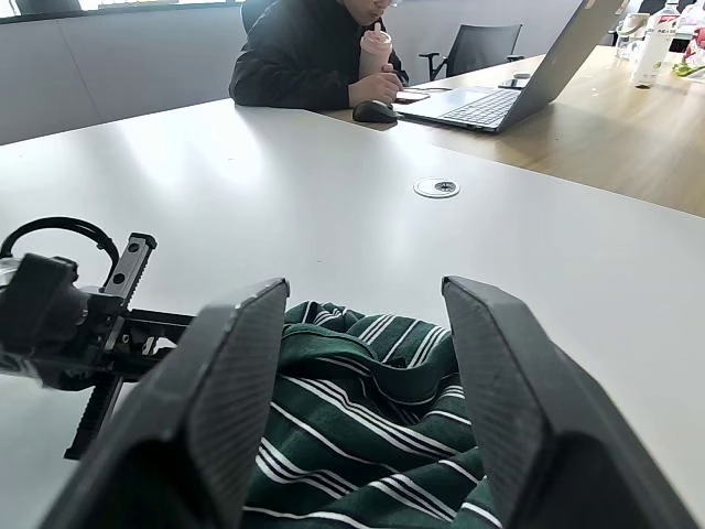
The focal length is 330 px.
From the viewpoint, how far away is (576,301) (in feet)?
0.915

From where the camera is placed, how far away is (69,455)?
0.593 ft

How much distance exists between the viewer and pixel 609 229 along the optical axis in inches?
14.01

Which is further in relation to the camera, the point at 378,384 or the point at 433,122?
the point at 433,122

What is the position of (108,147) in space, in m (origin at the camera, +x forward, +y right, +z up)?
(0.649, -0.484, 0.253)

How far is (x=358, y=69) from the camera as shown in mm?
886

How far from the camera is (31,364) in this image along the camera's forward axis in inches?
6.36

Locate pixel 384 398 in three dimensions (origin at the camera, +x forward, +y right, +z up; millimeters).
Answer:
(194, 16, -70)

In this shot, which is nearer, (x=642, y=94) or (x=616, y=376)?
(x=616, y=376)

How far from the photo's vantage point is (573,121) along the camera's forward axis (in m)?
0.644

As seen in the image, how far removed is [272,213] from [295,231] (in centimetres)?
5.9

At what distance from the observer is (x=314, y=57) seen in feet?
2.730

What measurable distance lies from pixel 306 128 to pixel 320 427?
656 millimetres

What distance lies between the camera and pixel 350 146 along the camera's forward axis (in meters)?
0.594

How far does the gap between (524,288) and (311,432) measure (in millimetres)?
220

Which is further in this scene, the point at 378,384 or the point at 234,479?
the point at 378,384

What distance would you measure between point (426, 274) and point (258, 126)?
59.8 centimetres

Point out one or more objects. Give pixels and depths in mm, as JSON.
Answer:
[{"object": "striped fabric", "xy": [364, 430], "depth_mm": 173}]
